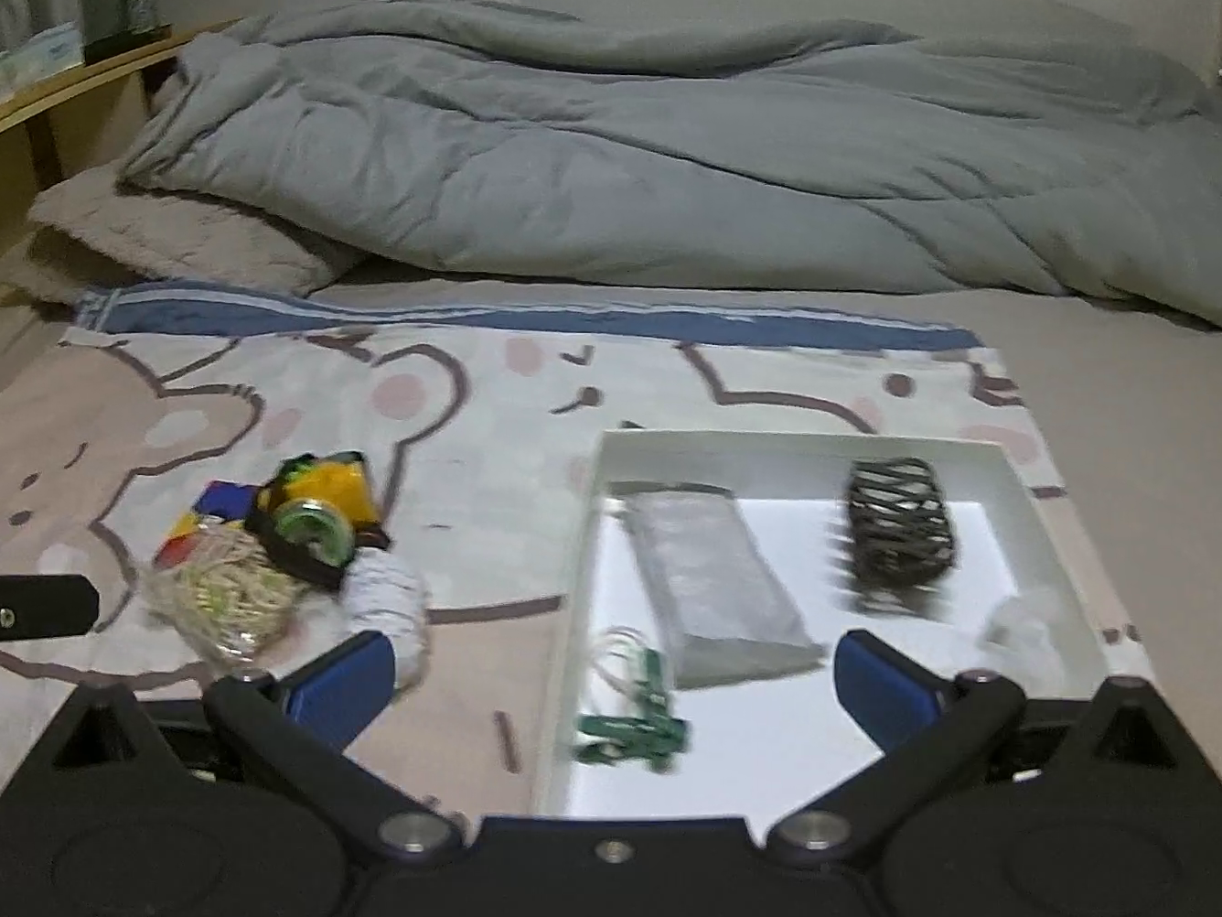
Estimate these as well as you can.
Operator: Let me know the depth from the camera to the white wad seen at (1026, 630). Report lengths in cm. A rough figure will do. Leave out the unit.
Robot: 30
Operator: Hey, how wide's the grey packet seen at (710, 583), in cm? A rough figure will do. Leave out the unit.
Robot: 7
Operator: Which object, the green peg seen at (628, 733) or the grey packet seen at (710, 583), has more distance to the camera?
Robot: grey packet
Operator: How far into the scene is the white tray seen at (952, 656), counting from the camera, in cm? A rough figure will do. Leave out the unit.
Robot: 33
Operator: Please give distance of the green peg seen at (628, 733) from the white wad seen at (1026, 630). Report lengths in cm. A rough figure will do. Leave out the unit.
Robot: 21
